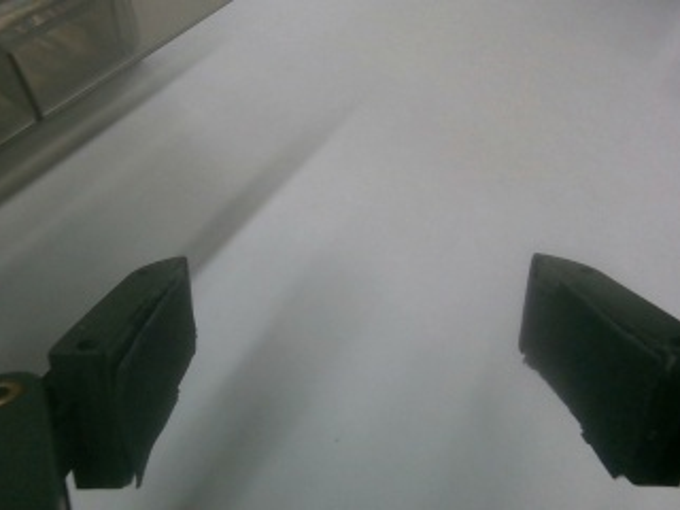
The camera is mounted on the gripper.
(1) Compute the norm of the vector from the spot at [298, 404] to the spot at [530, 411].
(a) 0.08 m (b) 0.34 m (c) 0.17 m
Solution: a
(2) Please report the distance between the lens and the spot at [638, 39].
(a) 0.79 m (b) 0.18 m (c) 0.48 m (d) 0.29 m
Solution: d
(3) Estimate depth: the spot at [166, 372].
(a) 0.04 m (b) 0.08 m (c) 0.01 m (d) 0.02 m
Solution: b
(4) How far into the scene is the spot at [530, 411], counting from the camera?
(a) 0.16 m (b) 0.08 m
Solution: a
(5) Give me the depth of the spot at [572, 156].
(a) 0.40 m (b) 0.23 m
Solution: b
